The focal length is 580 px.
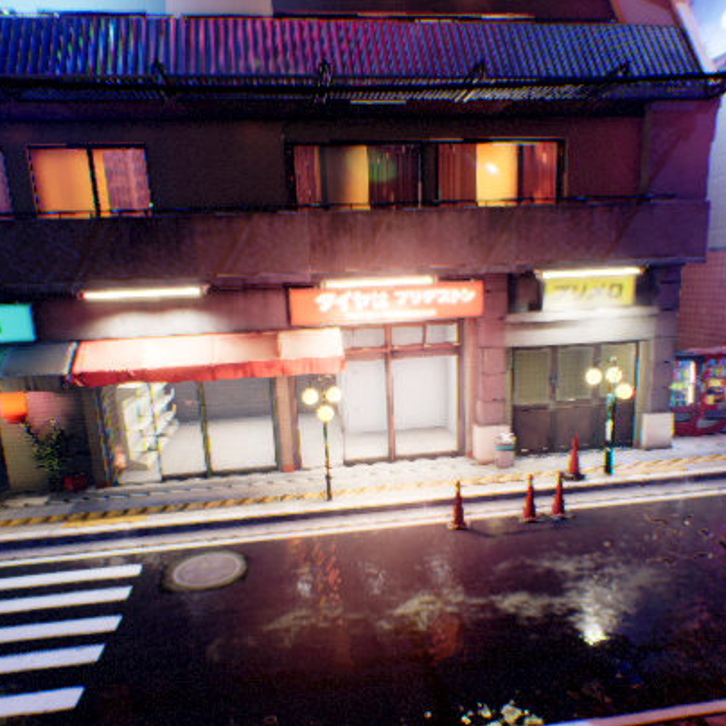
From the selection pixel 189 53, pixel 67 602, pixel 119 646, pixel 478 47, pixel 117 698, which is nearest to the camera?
pixel 117 698

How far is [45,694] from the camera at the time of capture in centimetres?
615

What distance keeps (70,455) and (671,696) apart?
1176cm

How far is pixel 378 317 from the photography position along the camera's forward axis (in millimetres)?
12172

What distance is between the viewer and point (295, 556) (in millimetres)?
9228

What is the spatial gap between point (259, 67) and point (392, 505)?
8282 mm

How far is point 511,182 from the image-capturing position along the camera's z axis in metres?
13.2

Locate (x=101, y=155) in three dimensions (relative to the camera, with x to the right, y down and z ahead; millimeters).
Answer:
(-5151, -4013, 11753)

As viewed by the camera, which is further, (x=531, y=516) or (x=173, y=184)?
(x=173, y=184)

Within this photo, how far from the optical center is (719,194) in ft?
53.7

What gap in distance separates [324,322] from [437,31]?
589 centimetres

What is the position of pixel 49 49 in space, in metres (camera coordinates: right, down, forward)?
(-5.37, -5.30, 10.39)

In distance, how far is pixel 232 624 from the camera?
7.36m

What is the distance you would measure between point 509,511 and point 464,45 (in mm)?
8830

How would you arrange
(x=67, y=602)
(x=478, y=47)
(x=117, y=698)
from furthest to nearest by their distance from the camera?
(x=478, y=47) > (x=67, y=602) > (x=117, y=698)

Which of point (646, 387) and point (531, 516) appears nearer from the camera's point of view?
point (531, 516)

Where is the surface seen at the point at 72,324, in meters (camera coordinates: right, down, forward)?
(-5.70, -0.70, 11.41)

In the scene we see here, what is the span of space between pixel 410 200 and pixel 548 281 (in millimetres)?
3420

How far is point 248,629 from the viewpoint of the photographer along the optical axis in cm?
722

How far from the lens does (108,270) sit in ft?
34.0

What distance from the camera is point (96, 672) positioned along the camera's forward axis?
649 centimetres

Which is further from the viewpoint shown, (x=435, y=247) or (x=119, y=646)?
(x=435, y=247)

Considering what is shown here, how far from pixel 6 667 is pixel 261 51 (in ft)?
34.3
